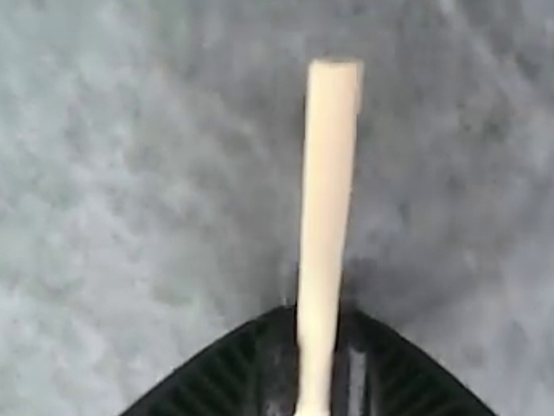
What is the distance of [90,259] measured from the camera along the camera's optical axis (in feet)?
0.429

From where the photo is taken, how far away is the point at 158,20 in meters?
0.108

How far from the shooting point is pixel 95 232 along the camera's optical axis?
12.8cm

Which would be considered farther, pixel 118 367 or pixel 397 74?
pixel 118 367

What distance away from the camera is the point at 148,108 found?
115mm

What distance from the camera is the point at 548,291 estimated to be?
12.4 centimetres

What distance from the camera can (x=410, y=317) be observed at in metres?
0.130

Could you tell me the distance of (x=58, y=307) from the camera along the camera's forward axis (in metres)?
0.137

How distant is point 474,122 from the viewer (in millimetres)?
110

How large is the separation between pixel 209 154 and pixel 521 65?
5.0cm

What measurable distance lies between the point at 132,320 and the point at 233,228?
28 millimetres

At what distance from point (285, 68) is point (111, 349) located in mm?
65

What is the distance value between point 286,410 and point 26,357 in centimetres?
5.5

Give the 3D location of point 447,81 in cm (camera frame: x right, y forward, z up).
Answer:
(2.5, 10.7, 1.9)

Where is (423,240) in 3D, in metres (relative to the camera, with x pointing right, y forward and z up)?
(0.025, 0.121, -0.005)

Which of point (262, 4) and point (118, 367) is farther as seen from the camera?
point (118, 367)

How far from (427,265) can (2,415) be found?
0.091 m

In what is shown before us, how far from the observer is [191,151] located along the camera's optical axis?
0.118m

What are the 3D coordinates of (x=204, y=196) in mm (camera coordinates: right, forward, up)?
(-12, 122, 2)

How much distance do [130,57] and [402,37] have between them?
0.132ft
